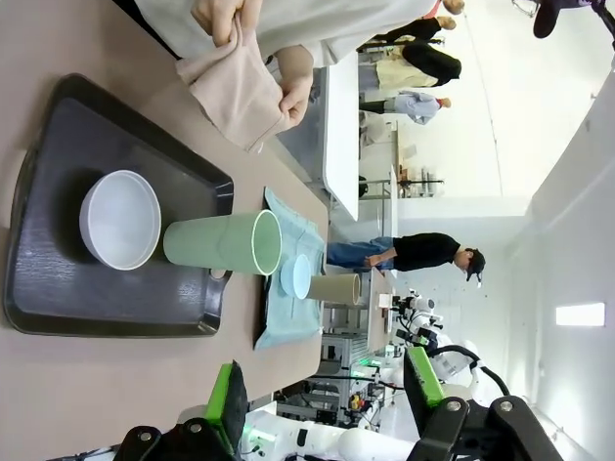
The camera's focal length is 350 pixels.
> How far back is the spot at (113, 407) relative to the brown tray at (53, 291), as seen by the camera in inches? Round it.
approximately 3 inches
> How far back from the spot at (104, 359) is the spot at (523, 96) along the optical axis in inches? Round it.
approximately 135 inches
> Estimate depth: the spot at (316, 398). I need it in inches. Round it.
approximately 117 inches
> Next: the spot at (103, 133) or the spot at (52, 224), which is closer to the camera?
the spot at (52, 224)
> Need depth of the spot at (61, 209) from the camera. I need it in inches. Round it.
approximately 14 inches
